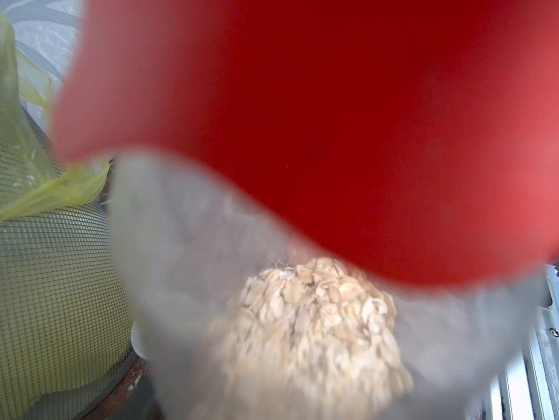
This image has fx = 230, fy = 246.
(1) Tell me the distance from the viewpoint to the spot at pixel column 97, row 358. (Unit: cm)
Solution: 24.5 cm
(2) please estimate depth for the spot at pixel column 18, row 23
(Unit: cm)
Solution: 39.5 cm
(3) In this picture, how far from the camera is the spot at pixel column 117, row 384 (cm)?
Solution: 27.7 cm
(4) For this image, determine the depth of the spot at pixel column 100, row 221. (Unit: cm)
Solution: 24.1 cm
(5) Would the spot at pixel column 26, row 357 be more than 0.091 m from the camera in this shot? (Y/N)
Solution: Y
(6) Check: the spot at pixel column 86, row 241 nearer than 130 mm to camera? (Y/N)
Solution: N
